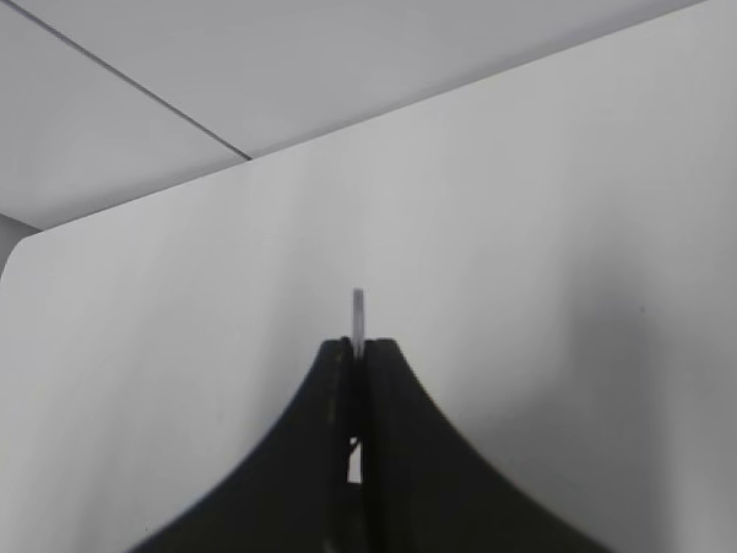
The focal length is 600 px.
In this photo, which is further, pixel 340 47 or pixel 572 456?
pixel 340 47

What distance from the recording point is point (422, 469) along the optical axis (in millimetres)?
76

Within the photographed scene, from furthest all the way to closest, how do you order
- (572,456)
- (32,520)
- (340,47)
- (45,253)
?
(45,253) → (32,520) → (340,47) → (572,456)

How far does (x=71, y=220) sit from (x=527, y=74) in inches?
18.53

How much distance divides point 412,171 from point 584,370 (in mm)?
141

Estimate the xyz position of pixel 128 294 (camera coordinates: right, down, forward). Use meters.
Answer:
(-0.180, 0.013, 0.455)

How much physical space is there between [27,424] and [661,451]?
45.6cm

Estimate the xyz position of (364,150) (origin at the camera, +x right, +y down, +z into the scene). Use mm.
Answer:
(-2, -74, 349)

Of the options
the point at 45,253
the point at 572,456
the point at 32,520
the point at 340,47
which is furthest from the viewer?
the point at 45,253

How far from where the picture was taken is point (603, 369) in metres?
0.223

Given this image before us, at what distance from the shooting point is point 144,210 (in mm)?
490

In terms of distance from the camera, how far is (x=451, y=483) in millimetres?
73

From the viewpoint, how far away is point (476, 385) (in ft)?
0.824

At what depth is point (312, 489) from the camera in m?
0.071

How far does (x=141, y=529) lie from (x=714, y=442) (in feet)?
0.970

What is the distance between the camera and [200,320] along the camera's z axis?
38.7 centimetres

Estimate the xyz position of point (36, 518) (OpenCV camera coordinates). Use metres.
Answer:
(-0.226, 0.164, 0.421)

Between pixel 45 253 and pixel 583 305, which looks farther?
pixel 45 253

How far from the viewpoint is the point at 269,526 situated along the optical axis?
2.50 inches

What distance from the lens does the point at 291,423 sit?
0.284ft

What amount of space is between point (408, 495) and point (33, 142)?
1.516ft

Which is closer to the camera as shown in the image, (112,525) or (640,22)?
(640,22)

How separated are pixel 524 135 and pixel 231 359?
0.669 feet
